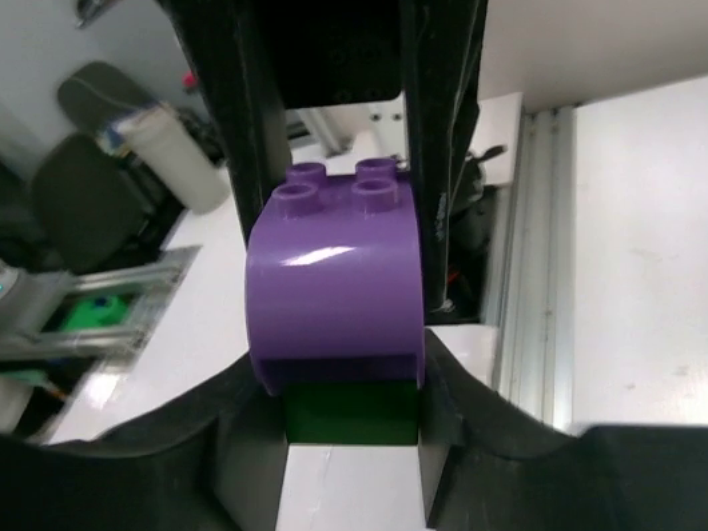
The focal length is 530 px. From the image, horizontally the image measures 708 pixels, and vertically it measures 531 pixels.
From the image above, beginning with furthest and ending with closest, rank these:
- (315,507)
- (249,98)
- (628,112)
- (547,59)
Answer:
1. (547,59)
2. (628,112)
3. (315,507)
4. (249,98)

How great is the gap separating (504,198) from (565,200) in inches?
2.86

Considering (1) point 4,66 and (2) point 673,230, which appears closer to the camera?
(2) point 673,230

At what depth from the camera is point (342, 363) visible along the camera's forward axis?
10.1 centimetres

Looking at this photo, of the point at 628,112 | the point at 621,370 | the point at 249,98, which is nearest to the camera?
the point at 249,98

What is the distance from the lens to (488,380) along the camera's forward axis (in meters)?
0.467

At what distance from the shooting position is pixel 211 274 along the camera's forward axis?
2.607ft

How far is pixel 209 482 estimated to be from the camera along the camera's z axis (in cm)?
7.2

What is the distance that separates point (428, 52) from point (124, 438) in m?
0.092

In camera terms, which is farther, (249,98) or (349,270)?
(249,98)

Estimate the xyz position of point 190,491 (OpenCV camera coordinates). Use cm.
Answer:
(-2.0, 2.8, 6.5)

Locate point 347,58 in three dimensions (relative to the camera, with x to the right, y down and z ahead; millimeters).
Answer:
(-2, -63, 159)

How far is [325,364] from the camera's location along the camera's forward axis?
0.332 feet

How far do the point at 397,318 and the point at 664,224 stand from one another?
19.59 inches

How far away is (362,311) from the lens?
0.306 ft

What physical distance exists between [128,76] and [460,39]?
2.764 metres

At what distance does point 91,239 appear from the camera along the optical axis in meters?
1.894

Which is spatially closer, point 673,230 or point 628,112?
point 673,230

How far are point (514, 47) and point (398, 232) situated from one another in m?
0.687

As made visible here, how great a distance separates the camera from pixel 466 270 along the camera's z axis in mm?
568

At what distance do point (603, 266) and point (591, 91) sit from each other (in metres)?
0.327

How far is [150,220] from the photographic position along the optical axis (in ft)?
7.145

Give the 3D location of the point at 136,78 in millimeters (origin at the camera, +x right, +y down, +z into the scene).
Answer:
(-1016, -879, 2489)
